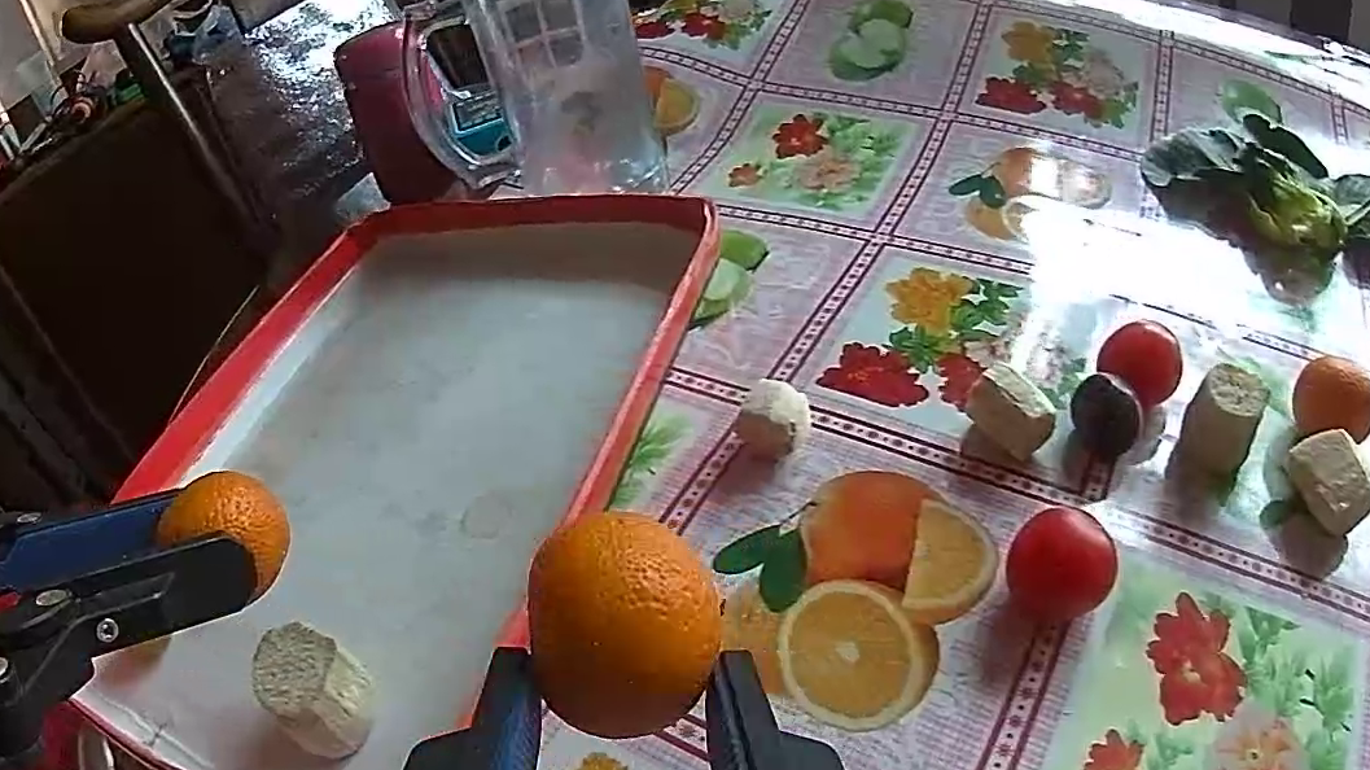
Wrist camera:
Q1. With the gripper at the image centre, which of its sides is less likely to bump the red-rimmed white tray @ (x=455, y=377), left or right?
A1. Right.

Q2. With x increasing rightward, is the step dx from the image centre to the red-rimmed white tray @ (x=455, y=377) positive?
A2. No.

